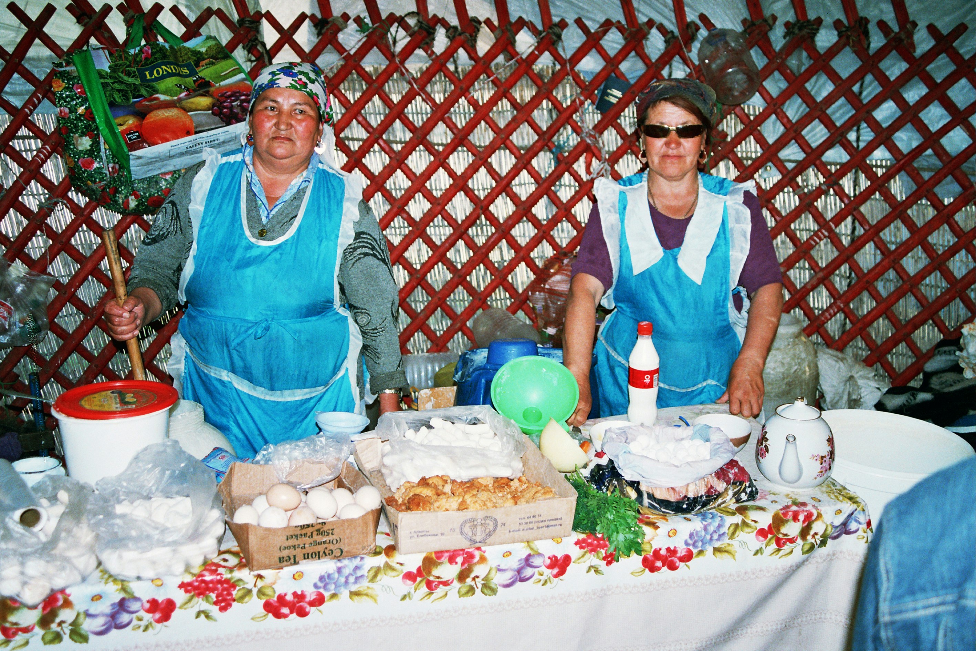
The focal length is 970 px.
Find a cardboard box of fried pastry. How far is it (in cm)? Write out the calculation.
Position in the image: (476, 521)
Edge pixels: (382, 507), (574, 512)
Apparent size = √((574 - 382)² + (512 - 507)²) = 192 px
Physical size ≈ 35.3 cm
Distance from the camera = focal length × physical size / apparent size = 970 × 35.3 / 192 = 178.3 cm
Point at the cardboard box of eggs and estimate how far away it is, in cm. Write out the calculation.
Position in the image: (298, 514)
Edge pixels: (223, 508), (378, 520)
Apparent size = √((378 - 223)² + (520 - 508)²) = 155 px
Physical size ≈ 28.1 cm
Distance from the camera = focal length × physical size / apparent size = 970 × 28.1 / 155 = 175.9 cm
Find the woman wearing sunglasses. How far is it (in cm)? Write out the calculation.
Position in the image: (675, 269)
Edge pixels: (670, 404), (681, 79)
Apparent size = √((681 - 670)² + (404 - 79)²) = 325 px
Physical size ≈ 88.6 cm
Distance from the camera = focal length × physical size / apparent size = 970 × 88.6 / 325 = 264.4 cm
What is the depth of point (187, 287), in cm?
254.8
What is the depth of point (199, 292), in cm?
252.9
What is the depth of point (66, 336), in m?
3.843
